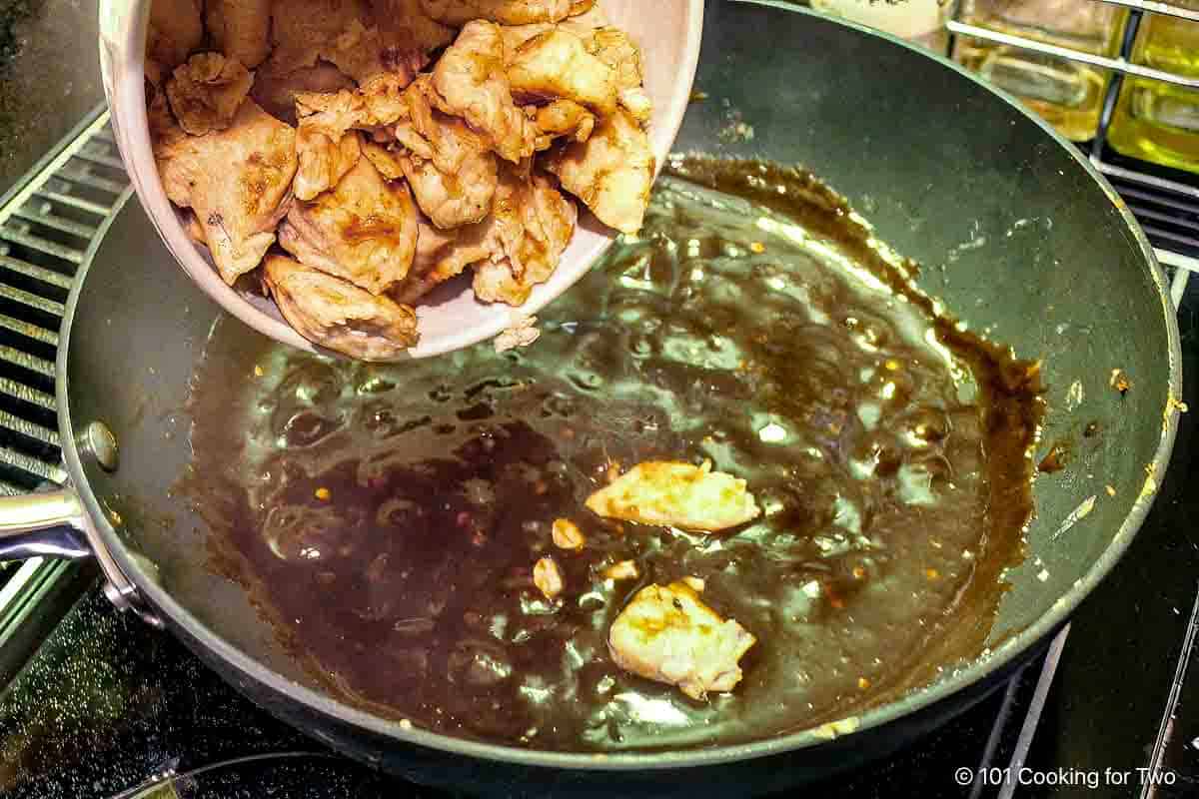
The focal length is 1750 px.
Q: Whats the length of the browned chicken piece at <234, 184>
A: around 4.5 cm
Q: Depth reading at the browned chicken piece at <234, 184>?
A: around 42.8 cm
